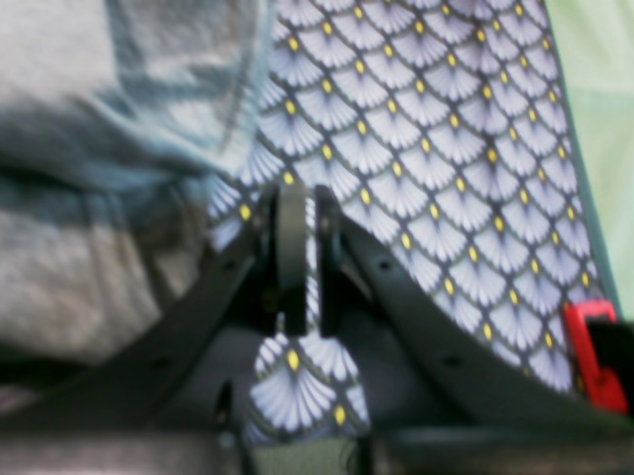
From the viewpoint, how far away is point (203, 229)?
142mm

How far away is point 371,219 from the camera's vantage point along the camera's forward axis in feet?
0.579

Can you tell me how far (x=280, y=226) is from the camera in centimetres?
9.4

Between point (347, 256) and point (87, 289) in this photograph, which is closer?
point (347, 256)

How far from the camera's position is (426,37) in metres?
0.225

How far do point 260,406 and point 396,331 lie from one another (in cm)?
9.0

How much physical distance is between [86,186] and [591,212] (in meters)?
0.276

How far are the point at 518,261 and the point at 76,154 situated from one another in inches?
8.32

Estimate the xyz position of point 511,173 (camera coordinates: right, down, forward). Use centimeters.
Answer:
(11.4, -3.7, 21.5)

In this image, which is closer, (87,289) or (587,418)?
(587,418)

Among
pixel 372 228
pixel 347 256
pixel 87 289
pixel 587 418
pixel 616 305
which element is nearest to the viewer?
pixel 587 418

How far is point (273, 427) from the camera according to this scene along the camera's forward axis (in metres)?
0.134

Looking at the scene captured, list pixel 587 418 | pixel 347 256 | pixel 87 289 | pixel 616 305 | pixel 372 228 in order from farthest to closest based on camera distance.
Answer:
pixel 616 305 → pixel 372 228 → pixel 87 289 → pixel 347 256 → pixel 587 418

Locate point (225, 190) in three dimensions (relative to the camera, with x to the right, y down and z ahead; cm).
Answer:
(-4.0, -2.0, 15.6)

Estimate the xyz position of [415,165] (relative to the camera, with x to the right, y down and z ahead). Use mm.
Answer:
(53, -38, 195)

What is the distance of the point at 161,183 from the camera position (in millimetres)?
135

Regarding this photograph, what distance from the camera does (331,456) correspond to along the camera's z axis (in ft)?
0.452

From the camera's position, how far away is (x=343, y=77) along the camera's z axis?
195mm

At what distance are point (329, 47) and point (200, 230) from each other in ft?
0.417

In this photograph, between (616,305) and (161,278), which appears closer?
(161,278)

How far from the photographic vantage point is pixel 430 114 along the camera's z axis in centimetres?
20.8

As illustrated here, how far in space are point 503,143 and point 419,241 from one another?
0.092 m

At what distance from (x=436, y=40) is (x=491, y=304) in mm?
163
